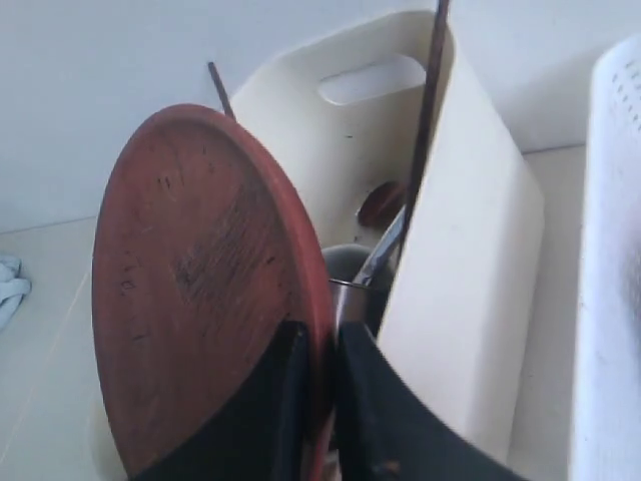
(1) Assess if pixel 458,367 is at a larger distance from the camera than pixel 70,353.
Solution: Nope
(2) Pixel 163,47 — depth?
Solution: 34.2 cm
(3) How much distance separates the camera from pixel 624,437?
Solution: 18.1 cm
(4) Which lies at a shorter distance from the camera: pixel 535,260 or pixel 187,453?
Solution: Pixel 187,453
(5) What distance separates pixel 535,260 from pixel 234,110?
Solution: 20.2 cm
